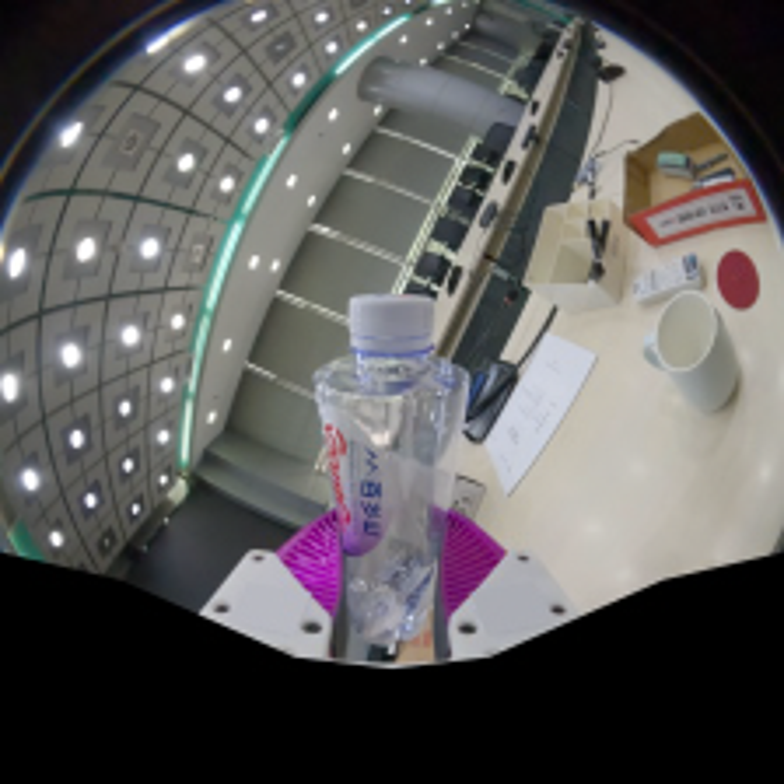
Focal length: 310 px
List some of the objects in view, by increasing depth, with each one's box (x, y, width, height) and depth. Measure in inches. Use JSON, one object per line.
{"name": "white paper sheet", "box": [486, 336, 109, 161], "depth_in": 20.3}
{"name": "black office chair", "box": [430, 217, 39, 35], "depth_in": 174.8}
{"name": "black office chair", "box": [472, 144, 28, 24], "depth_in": 177.2}
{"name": "black office chair", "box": [448, 186, 35, 34], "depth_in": 180.0}
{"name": "black office chair", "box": [458, 168, 36, 21], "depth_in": 181.6}
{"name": "black office chair", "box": [413, 252, 39, 35], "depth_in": 185.9}

